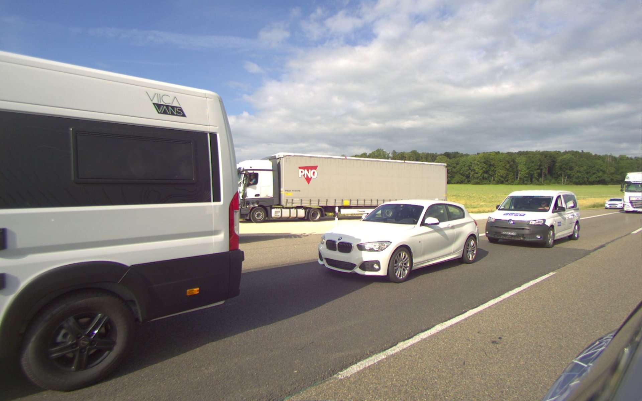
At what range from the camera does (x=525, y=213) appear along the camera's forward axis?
10.3 m

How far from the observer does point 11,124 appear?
7.78ft

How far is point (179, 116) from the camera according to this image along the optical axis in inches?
122

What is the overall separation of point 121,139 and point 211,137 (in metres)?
0.77

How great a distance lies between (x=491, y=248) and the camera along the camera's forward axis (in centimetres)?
965

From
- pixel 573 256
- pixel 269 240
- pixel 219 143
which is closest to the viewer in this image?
pixel 219 143

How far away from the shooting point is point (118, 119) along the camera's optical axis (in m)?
2.76

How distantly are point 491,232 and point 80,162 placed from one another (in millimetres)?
11027

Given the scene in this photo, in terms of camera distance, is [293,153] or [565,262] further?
[293,153]

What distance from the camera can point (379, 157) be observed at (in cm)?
2304

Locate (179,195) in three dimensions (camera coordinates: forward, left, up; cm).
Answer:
(303, 125, 1)

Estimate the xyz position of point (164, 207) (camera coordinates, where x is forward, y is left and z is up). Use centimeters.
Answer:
(295, 135, -9)

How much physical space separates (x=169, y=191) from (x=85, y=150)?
6.50ft

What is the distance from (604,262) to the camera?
7629 millimetres

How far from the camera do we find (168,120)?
3.03 m

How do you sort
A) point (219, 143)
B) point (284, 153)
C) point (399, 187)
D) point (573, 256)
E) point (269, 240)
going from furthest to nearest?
point (399, 187), point (284, 153), point (269, 240), point (573, 256), point (219, 143)

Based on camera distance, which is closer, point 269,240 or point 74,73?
point 74,73

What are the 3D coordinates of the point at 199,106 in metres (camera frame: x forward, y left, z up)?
(3.24, 1.15, 0.85)

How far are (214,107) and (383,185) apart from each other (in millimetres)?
20601

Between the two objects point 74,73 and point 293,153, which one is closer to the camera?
point 74,73

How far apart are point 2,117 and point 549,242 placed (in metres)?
12.0

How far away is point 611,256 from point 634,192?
3320 centimetres

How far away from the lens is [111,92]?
9.07 feet
